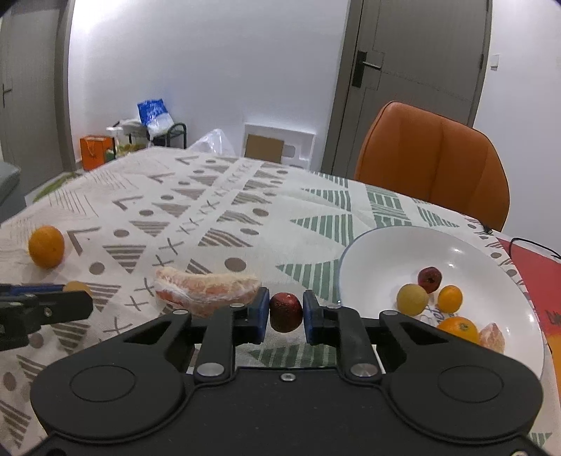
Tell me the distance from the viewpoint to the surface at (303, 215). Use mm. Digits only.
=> 309
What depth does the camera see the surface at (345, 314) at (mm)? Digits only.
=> 94
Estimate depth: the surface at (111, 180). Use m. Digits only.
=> 0.340
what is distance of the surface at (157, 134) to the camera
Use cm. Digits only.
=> 155.9
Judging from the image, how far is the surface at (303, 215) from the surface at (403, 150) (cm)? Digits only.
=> 42.7
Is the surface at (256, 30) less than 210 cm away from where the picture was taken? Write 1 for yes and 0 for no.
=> 1
